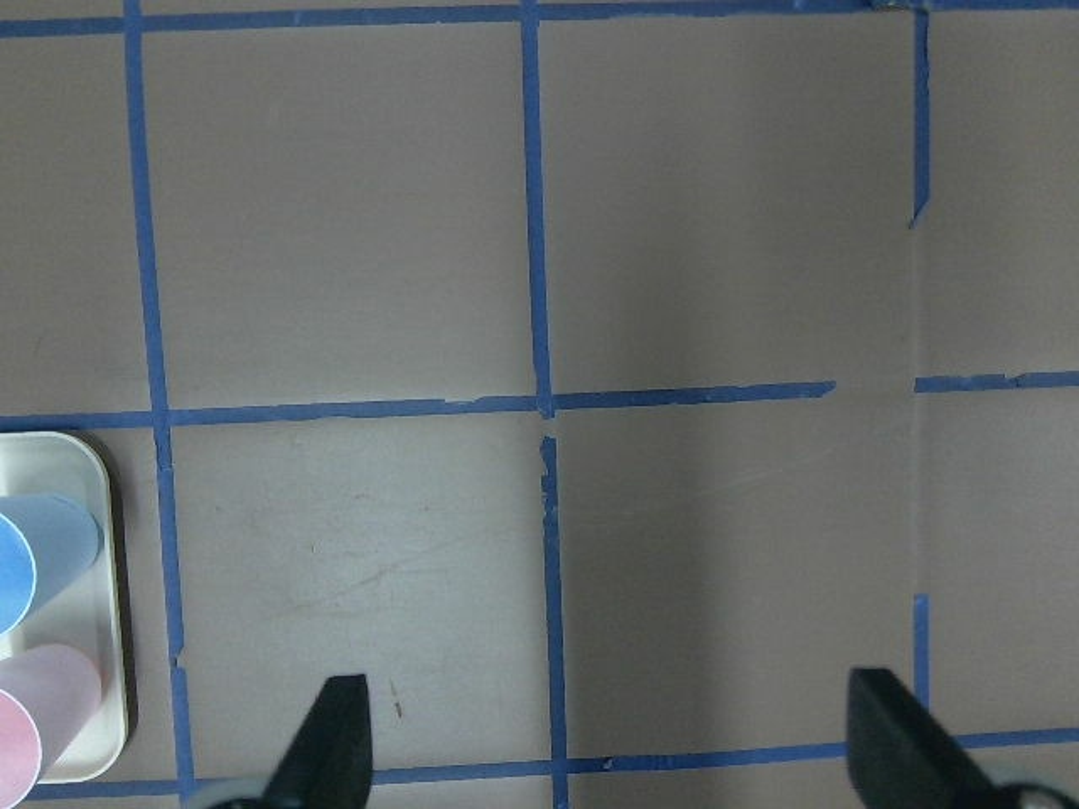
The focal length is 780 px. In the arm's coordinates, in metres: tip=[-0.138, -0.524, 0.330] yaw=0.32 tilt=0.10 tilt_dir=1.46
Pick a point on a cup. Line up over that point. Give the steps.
Cup: pixel (51, 538)
Spot straight below the gripper: (547, 484)
Offset right in the image ≈ -0.280 m
Offset up in the image ≈ -0.017 m
Image right, in the arm's axes = (cos(yaw), sin(yaw)) = (cos(0.32), sin(0.32)) = (0.949, 0.315)
Image up, in the arm's axes = (-sin(yaw), cos(yaw)) = (-0.315, 0.949)
Move = offset right × image right + offset up × image up = -0.280 × (0.949, 0.315) + (-0.017) × (-0.315, 0.949) = (-0.260, -0.104) m
New position = tip + move = (-0.138, -0.524) + (-0.260, -0.104) = (-0.398, -0.628) m
Distance to move = √((-0.260)² + (-0.104)²) = 0.280 m
Lined up already (within 0.02 m)? 0.280 ≥ 0.02, so no
